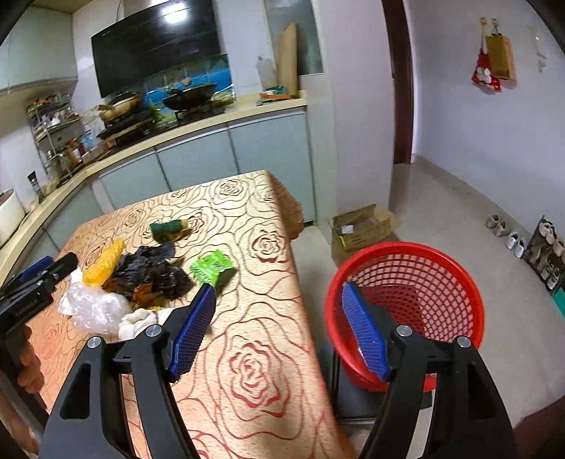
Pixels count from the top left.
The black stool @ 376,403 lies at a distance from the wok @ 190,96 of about 132.3 cm.
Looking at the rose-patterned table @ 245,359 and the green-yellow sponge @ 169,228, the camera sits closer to the rose-patterned table.
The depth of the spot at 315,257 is 121.7 cm.
